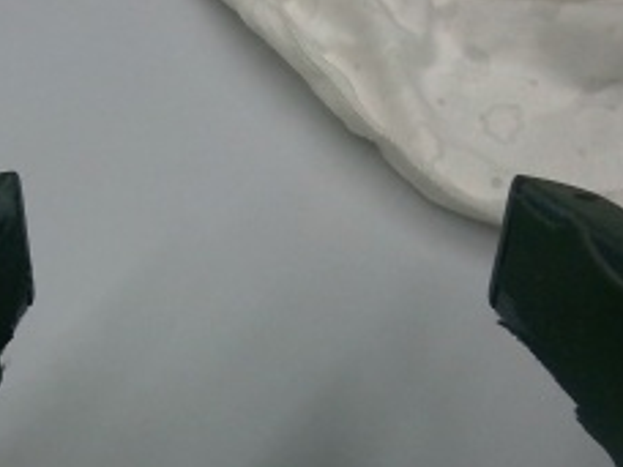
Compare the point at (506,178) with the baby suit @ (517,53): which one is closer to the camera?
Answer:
the point at (506,178)
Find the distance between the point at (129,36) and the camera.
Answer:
about 25.1 cm
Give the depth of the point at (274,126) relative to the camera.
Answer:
about 21.0 cm
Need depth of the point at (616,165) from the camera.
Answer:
about 19.0 cm
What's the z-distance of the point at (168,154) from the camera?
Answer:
about 20.3 cm
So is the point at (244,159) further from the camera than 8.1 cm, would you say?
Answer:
yes
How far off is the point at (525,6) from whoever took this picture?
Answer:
about 23.2 cm
